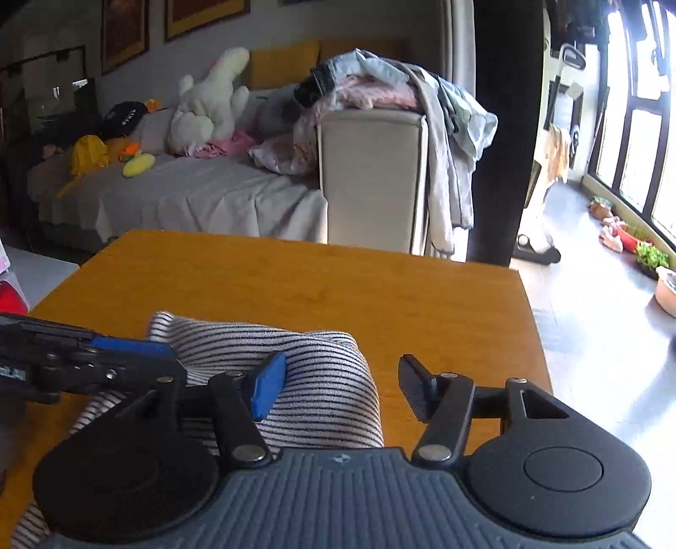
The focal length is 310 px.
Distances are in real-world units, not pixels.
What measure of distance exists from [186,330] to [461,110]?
0.847 m

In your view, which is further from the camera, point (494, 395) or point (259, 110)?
point (259, 110)

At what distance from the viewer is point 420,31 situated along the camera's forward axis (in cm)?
103.9

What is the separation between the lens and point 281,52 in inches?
47.53

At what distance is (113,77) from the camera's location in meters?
1.592

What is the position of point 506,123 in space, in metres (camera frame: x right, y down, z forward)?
(0.586, -0.576, 0.899)

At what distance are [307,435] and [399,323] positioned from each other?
16.6 cm

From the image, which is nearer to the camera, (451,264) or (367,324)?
(367,324)

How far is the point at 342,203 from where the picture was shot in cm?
74.2

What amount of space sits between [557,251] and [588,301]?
32.0cm

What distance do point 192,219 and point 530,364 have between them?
3.208 feet

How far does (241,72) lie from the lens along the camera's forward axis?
125.5 centimetres

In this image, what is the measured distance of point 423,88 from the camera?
0.621 metres

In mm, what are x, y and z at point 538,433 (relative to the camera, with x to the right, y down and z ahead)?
(45, 34, 56)

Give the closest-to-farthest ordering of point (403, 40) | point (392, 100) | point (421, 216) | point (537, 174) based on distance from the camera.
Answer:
point (392, 100) → point (421, 216) → point (403, 40) → point (537, 174)

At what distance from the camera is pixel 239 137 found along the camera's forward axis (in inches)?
48.35

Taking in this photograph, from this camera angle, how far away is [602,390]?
737mm

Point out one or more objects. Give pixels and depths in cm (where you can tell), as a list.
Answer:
- wooden table (296, 279): 31.8 cm
- bunched striped garment (321, 380)
